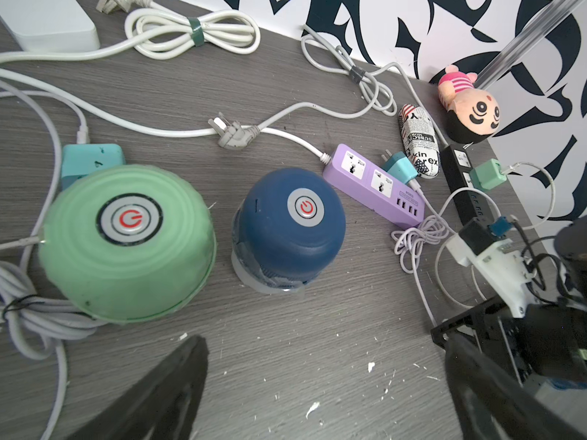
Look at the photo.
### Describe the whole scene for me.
Two rounded devices with power symbols on top, one mint green and one navy, sit on a grey wood-grain table. Around them are white cables, a purple power strip, some plugs and a small cartoon figure. Blurry dark gripper fingers show at the bottom, and a black-and-white patterned surface is at the back.

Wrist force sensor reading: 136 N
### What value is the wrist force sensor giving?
The wrist force sensor reads 136 N.

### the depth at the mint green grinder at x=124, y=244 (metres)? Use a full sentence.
The camera sees the mint green grinder at x=124, y=244 at a depth of 0.14 m.

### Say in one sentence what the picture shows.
A cluttered grey tabletop holds a green and a navy device with power buttons, along with many white cables and a purple power strip.

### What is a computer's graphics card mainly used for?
It mainly handles drawing images and video for the display.

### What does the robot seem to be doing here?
Possibly reaching for a grinder

